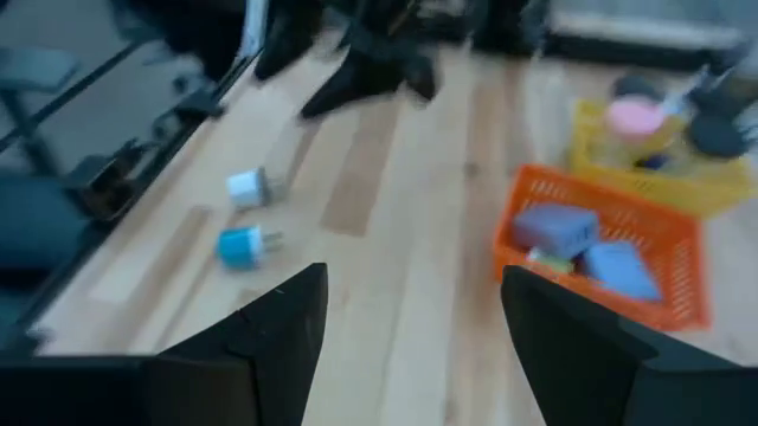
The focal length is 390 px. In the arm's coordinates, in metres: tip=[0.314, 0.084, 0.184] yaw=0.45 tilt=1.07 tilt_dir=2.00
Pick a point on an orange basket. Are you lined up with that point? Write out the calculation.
Orange basket: at (637, 220)
Spot straight below the gripper: below the image
Error right in the image ≈ 0.229 m
Error up in the image ≈ 0.167 m
Image right, in the arm's axes = (cos(yaw), sin(yaw)) = (cos(0.45), sin(0.45)) = (0.900, 0.435)
Image up, in the arm's axes = (-sin(yaw), cos(yaw)) = (-0.435, 0.900)
Move = error right × image right + error up × image up = 0.229 × (0.900, 0.435) + 0.167 × (-0.435, 0.900) = (0.133, 0.250) m
Target = tip + move = (0.314, 0.084) + (0.133, 0.250) = (0.447, 0.334) m
Length of the move = √(0.133² + 0.250²) = 0.283 m
Lined up (within 0.02 m)? 0.283 ≥ 0.02, so no
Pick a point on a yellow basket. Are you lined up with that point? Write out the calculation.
Yellow basket: at (701, 197)
Spot straight below the gripper: below the image
Error right in the image ≈ 0.297 m
Error up in the image ≈ 0.191 m
Image right, in the arm's axes = (cos(yaw), sin(yaw)) = (cos(0.45), sin(0.45)) = (0.900, 0.435)
Image up, in the arm's axes = (-sin(yaw), cos(yaw)) = (-0.435, 0.900)
Move = error right × image right + error up × image up = 0.297 × (0.900, 0.435) + 0.191 × (-0.435, 0.900) = (0.184, 0.301) m
Target = tip + move = (0.314, 0.084) + (0.184, 0.301) = (0.498, 0.385) m
Length of the move = √(0.184² + 0.301²) = 0.353 m
Lined up (within 0.02 m)? 0.353 ≥ 0.02, so no
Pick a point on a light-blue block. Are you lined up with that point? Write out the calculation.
Light-blue block: at (557, 228)
Spot straight below the gripper: below the image
Error right in the image ≈ 0.139 m
Error up in the image ≈ 0.141 m
Image right, in the arm's axes = (cos(yaw), sin(yaw)) = (cos(0.45), sin(0.45)) = (0.900, 0.435)
Image up, in the arm's axes = (-sin(yaw), cos(yaw)) = (-0.435, 0.900)
Move = error right × image right + error up × image up = 0.139 × (0.900, 0.435) + 0.141 × (-0.435, 0.900) = (0.064, 0.187) m
Target = tip + move = (0.314, 0.084) + (0.064, 0.187) = (0.378, 0.271) m
Length of the move = √(0.064² + 0.187²) = 0.198 m
Lined up (within 0.02 m)? 0.198 ≥ 0.02, so no
